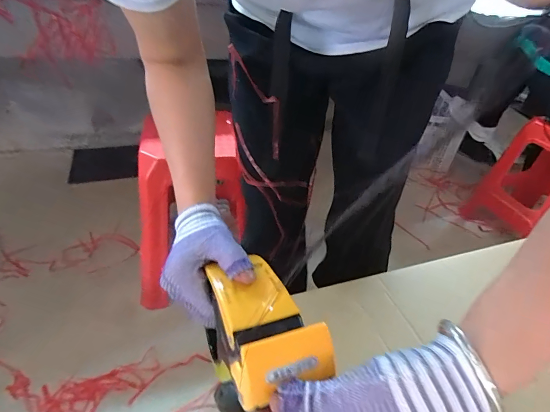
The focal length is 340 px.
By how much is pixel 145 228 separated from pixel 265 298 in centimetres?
63.8

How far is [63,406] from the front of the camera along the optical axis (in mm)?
790

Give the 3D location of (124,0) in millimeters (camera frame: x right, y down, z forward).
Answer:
(-135, -185, 298)

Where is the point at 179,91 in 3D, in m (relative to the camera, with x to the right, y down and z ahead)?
(-0.109, -0.131, 0.381)

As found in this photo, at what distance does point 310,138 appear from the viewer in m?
0.554

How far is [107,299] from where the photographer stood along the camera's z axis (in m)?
1.182

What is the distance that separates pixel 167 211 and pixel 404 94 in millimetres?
593

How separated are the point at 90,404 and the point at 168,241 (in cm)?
40.6

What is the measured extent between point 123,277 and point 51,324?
0.845 feet

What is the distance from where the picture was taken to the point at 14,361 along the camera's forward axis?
3.138 feet

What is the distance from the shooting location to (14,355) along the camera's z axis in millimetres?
962

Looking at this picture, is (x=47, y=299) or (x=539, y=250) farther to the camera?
(x=47, y=299)

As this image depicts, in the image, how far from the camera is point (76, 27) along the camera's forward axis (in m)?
0.839

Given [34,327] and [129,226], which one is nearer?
[34,327]

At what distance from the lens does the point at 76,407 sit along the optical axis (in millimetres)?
794

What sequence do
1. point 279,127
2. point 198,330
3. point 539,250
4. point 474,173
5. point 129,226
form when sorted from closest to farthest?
1. point 539,250
2. point 279,127
3. point 198,330
4. point 129,226
5. point 474,173

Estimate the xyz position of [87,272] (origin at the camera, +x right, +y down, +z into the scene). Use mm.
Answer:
(-632, 223, 1153)

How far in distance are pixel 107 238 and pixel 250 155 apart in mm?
932

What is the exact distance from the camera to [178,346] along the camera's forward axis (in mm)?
897

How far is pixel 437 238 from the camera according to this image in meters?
1.428

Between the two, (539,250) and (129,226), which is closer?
(539,250)

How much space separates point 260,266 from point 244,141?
0.272m

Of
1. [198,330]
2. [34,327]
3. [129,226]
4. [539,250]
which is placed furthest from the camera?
[129,226]
